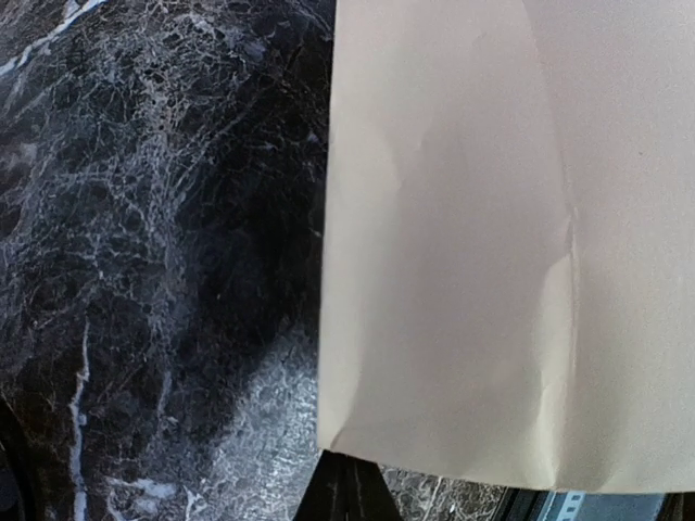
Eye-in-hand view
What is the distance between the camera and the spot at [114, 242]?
Its depth is about 0.121 meters.
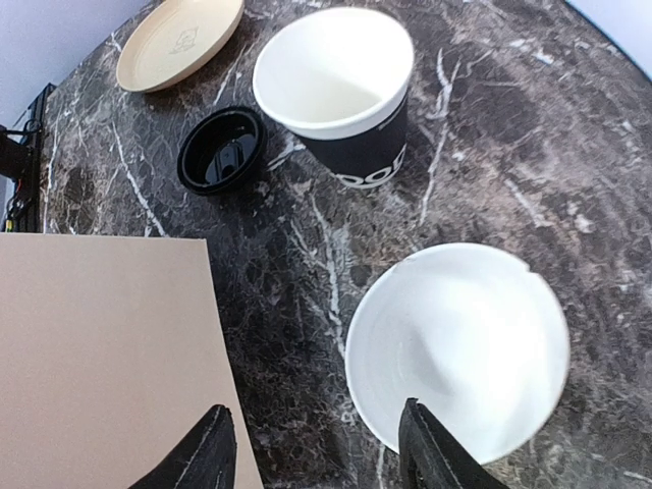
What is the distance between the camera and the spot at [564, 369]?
Its depth is about 0.136 meters.
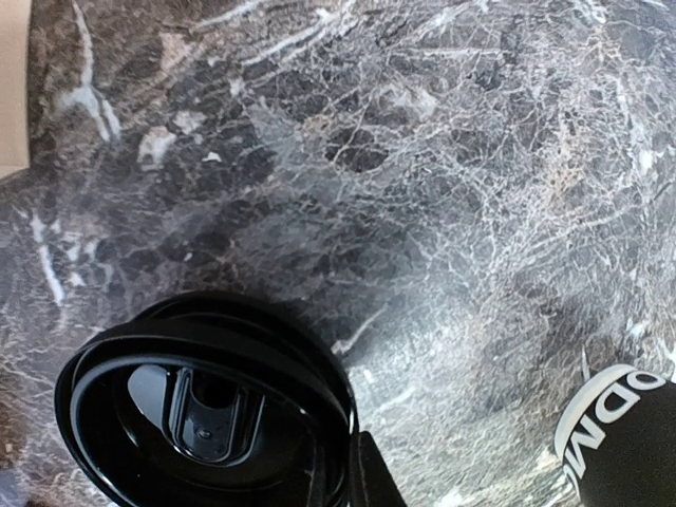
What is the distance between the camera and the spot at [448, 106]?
Its depth is about 0.113 meters.
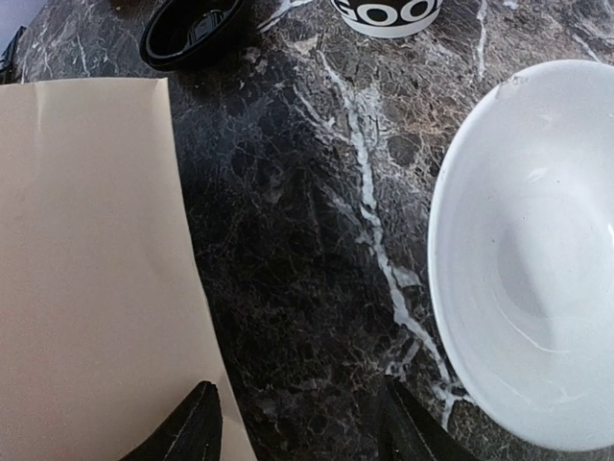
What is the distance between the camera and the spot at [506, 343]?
Its depth is about 0.088 meters.
